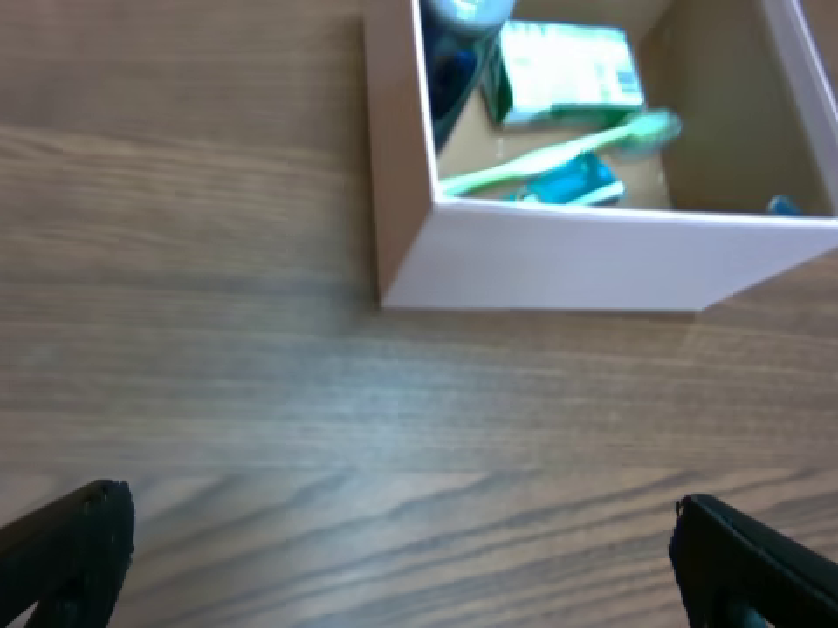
Ignoring sideways offset, the box located at [667, 252] is ahead of the fingertips along the tool axis by 145 mm.
The distance between the camera and the bottle located at [446, 37] comes out to 230 mm.
In the gripper's frame, the bottle located at [446, 37] sits relative to its pointing line, up or down, at 73 mm up.
Straight-line range from the fingertips to the toothbrush located at [648, 129]: 314 mm.
Aligning the TCP with the box located at [667, 252] requires a shift to the right.
Relative to the end effector, the bottle located at [446, 37] falls on the right.
